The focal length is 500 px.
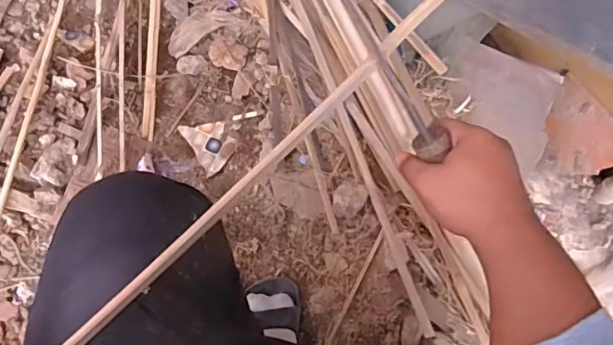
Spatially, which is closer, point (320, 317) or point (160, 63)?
point (320, 317)

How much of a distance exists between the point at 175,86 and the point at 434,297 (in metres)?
0.58

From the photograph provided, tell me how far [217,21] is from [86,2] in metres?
0.32

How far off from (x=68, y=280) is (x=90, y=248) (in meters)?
0.03

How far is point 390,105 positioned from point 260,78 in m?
0.24

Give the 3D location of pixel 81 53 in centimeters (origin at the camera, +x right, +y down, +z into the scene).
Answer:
(-45.6, -24.1, 97.6)

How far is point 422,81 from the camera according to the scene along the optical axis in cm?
92.4

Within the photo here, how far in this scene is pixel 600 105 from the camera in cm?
79.1

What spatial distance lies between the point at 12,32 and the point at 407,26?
867 millimetres

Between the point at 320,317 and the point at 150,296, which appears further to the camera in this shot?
the point at 320,317

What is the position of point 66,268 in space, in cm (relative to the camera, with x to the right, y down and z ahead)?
(-21.1, 8.4, 42.3)

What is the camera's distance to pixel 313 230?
2.749 feet

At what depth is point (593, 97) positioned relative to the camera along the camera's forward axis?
79.2 centimetres

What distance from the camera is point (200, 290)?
1.438 ft

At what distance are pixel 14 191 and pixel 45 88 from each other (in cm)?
22.3

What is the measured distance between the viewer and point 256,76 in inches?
36.45

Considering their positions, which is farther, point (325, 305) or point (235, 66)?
point (235, 66)

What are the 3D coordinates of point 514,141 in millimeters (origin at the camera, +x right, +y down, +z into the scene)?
(331, -50, 845)

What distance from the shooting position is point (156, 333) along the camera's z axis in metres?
0.41

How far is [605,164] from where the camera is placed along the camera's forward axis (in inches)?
32.00

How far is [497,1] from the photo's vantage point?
756 mm

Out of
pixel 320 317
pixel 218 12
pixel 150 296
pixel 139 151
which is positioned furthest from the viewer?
pixel 218 12

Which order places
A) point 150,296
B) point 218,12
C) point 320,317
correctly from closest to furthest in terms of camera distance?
1. point 150,296
2. point 320,317
3. point 218,12
